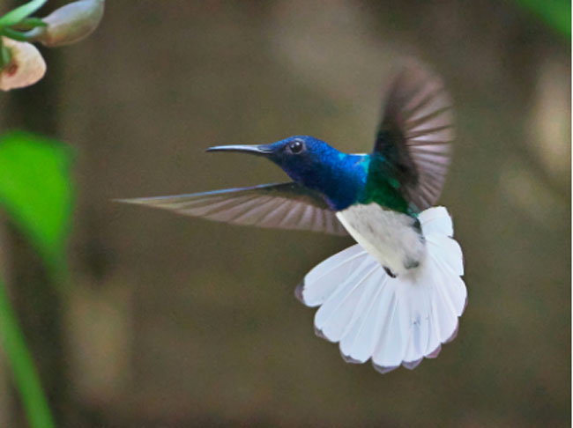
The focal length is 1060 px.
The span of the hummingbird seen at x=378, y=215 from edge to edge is 9.5 centimetres.
